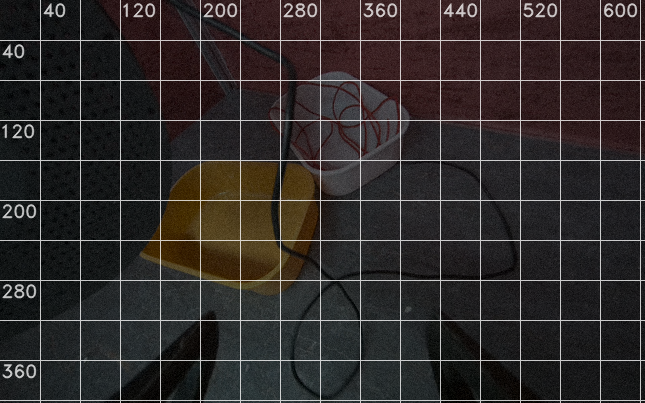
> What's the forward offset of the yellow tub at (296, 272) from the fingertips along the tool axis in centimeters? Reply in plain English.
In the gripper's forward direction, the gap from the tips to the yellow tub at (296, 272) measures 14.4 centimetres.
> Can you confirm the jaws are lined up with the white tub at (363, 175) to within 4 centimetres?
No.
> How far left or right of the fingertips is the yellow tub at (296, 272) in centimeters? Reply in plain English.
Compared with the fingertips, the yellow tub at (296, 272) sits off to the side by 2.4 centimetres to the left.
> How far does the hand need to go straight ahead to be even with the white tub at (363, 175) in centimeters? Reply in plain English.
The axial distance from the jaws to the white tub at (363, 175) is 22.8 centimetres.
